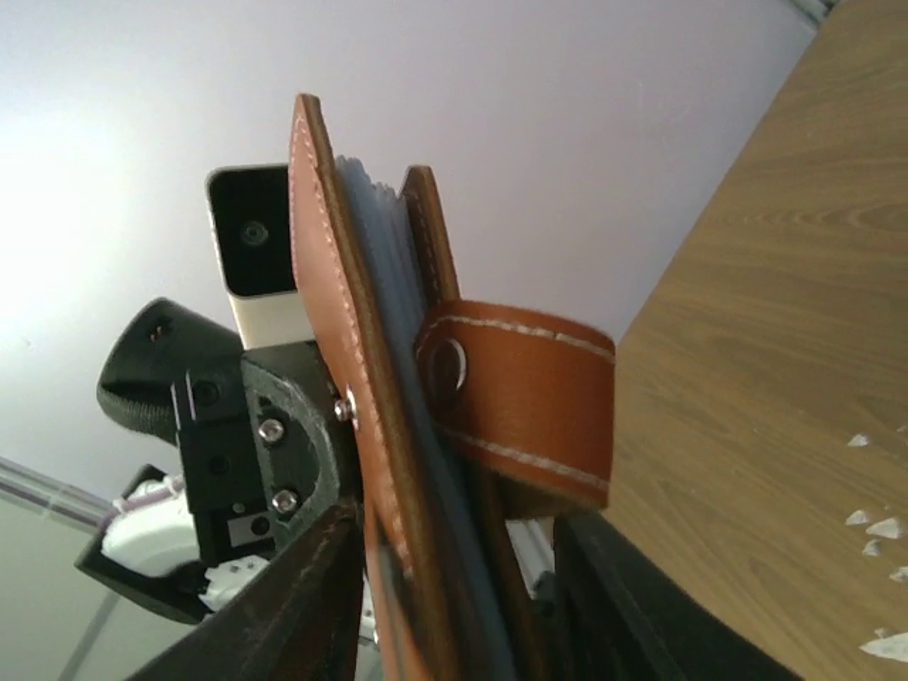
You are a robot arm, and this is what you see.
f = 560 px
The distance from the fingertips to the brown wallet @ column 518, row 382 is 34 millimetres.
